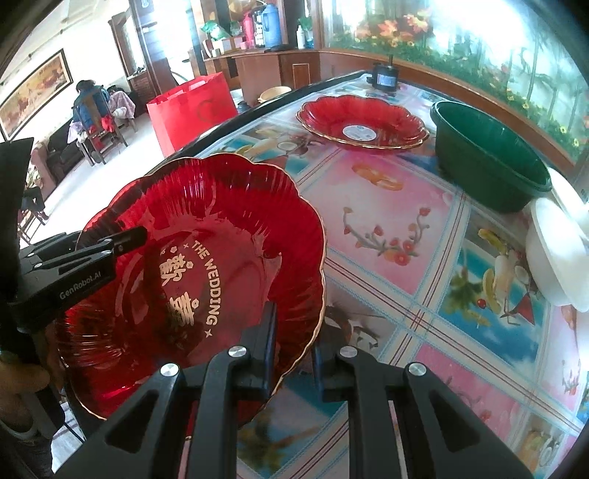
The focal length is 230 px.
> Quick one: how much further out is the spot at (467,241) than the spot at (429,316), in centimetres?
Around 2.7 centimeters deeper.
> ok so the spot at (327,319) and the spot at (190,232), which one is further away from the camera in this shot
That would be the spot at (190,232).
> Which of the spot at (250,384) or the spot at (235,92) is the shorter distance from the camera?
The spot at (250,384) is nearer.
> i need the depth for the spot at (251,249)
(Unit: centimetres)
The spot at (251,249) sits about 16.4 centimeters away.
